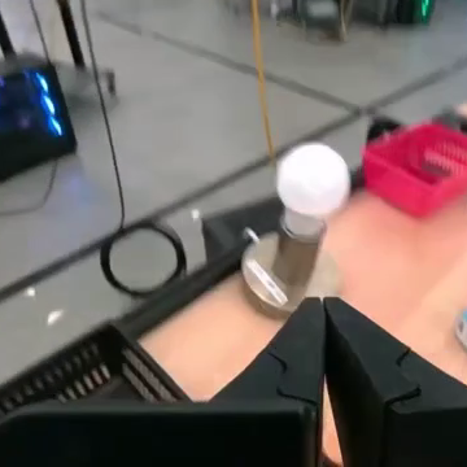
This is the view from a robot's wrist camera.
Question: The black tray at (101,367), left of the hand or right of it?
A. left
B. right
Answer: A

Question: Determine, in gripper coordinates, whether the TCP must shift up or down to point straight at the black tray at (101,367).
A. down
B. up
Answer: A

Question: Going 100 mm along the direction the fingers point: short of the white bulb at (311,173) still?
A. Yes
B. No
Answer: A

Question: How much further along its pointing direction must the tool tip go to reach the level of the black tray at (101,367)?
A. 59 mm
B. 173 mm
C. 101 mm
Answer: B

